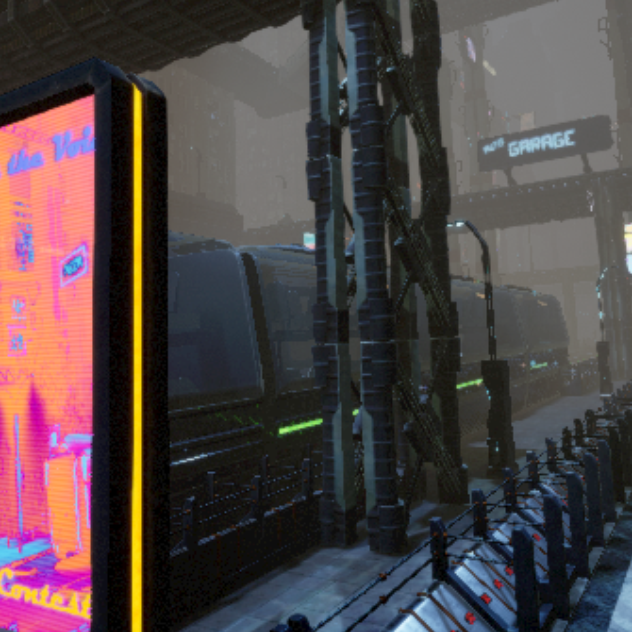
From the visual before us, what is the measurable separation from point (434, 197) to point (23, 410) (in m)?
7.37

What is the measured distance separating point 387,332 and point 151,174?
563cm

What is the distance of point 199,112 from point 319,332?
54214 millimetres

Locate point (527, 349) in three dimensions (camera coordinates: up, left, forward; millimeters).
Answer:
(-1345, -8813, 24465)

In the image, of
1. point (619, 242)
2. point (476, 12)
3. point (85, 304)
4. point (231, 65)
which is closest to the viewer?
point (85, 304)

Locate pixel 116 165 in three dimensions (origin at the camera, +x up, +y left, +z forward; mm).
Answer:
(909, 1168, 3645)

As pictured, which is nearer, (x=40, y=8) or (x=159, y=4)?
(x=159, y=4)

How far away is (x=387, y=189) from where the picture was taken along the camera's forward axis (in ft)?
30.8

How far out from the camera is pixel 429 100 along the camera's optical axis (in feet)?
37.2

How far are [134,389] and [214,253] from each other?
7523mm

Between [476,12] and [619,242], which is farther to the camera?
[476,12]

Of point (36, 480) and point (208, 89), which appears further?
point (208, 89)

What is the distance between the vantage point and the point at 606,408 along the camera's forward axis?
1509 centimetres

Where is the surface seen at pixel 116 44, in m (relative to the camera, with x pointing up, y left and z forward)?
(6.34, 4.58, 14.00)

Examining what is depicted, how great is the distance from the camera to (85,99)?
4.38 metres

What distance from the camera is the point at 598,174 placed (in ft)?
111

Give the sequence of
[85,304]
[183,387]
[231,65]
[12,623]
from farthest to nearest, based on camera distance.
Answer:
[231,65]
[183,387]
[85,304]
[12,623]

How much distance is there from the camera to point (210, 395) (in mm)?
11068

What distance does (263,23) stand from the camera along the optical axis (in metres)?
12.9

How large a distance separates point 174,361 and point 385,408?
177 inches

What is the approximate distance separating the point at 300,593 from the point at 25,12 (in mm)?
13526

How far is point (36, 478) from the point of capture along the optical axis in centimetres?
730

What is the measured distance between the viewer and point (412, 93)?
10300mm
